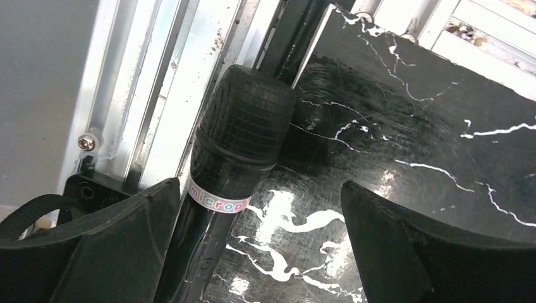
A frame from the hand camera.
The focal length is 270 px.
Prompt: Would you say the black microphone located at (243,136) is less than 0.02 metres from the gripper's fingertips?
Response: nope

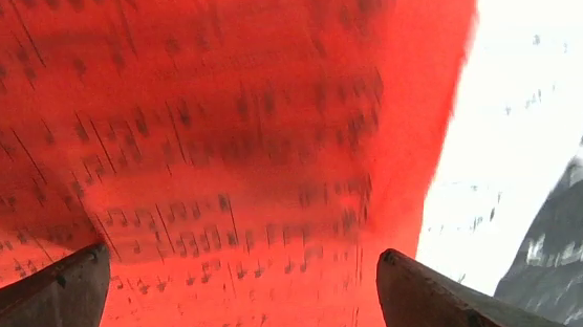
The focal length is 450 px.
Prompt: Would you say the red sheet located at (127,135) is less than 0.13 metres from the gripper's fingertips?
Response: yep

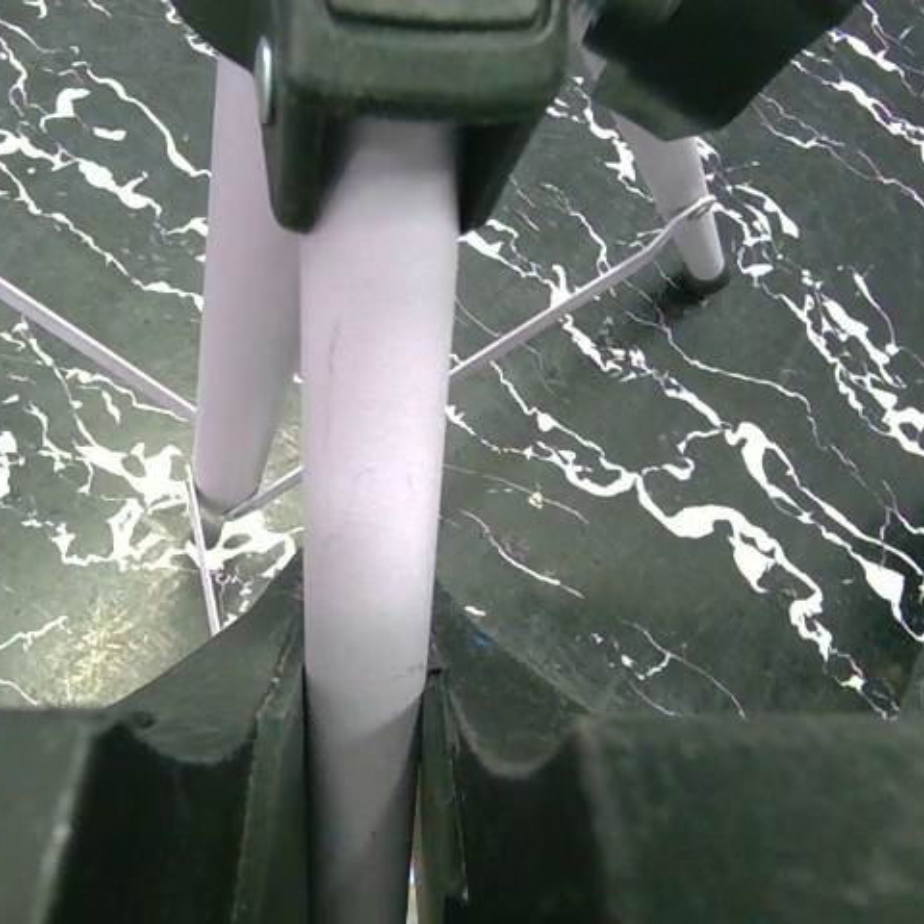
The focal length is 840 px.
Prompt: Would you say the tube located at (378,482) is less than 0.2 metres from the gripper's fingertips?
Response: yep

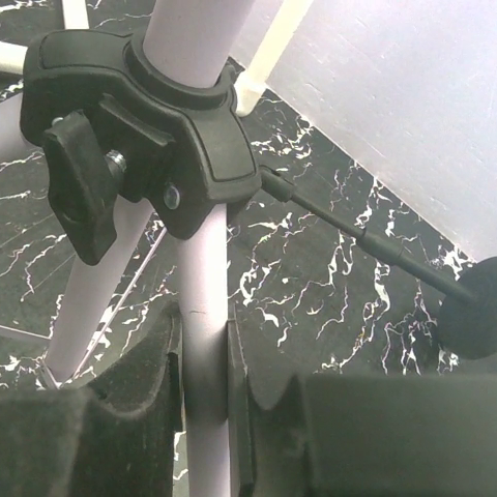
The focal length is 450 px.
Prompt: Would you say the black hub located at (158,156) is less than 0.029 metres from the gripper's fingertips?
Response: nope

